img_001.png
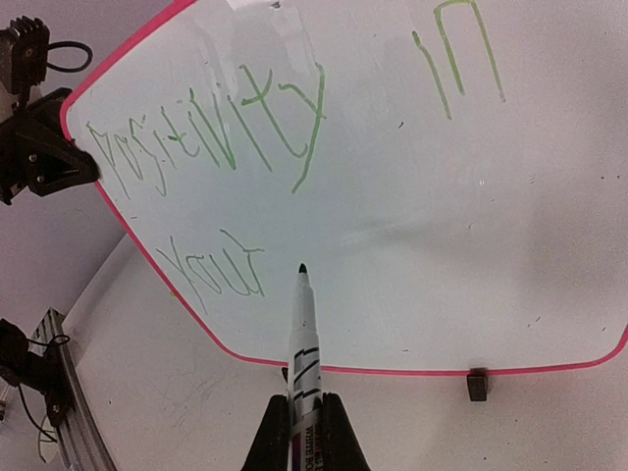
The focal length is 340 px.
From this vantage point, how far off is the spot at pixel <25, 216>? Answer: 52.1 cm
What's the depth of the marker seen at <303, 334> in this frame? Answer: 11.4 cm
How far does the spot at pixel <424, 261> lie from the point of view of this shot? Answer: 16.9 cm
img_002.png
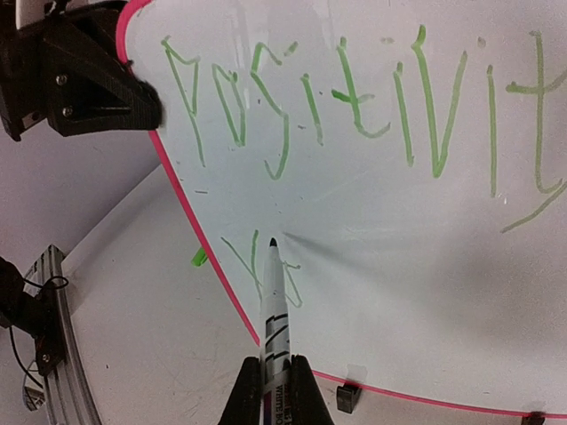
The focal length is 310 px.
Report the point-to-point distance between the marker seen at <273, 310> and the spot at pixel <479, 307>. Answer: 9.4 cm
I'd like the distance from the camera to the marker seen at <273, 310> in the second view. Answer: 11.0 cm
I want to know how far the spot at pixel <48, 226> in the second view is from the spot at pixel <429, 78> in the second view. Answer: 69.9 cm
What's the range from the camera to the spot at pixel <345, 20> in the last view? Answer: 7.7 cm
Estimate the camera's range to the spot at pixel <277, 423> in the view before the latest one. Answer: 7.5 cm
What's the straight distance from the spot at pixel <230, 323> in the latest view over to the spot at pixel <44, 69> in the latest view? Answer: 29.1 cm
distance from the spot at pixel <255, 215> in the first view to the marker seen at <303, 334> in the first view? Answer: 9.2 cm
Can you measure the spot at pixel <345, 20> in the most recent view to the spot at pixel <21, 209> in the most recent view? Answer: 67.1 cm
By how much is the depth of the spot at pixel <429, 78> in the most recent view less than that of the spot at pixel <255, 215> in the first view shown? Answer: 11.2 cm
